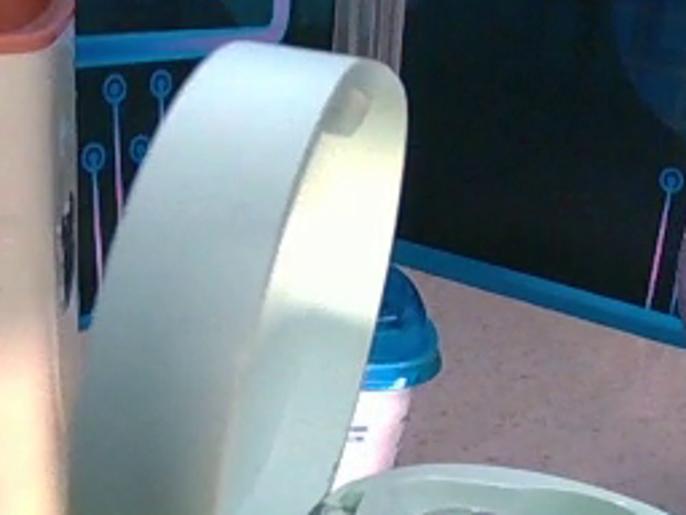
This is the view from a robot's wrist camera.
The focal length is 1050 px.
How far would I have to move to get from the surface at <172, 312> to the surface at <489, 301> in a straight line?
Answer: 66.0 centimetres
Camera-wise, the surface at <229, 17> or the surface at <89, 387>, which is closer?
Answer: the surface at <89, 387>
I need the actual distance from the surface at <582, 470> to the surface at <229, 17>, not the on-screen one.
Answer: 39.9 centimetres
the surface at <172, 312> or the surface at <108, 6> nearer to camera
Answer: the surface at <172, 312>
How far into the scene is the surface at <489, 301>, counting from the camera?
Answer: 71.8 centimetres
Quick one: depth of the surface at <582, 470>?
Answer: 49.9 centimetres
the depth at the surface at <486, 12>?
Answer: 77.4 centimetres
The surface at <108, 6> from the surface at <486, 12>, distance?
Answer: 27.0 centimetres
